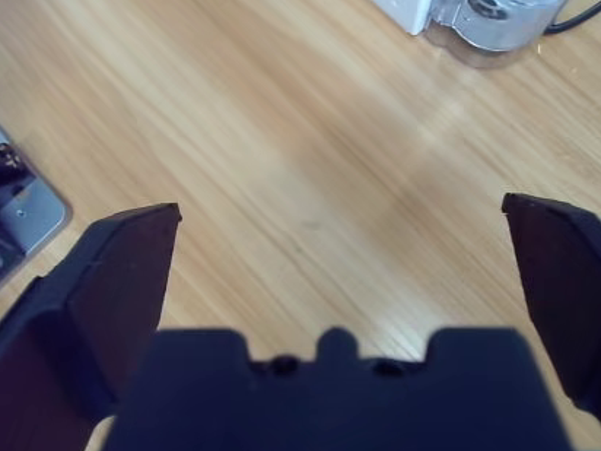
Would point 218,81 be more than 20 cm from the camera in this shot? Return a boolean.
True
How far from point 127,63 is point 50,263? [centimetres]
Approximately 16.1 cm
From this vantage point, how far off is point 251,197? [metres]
Approximately 0.318 m
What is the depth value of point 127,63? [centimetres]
Approximately 34.6 cm
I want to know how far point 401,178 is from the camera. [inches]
Approximately 12.0 in
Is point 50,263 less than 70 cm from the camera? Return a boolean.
True
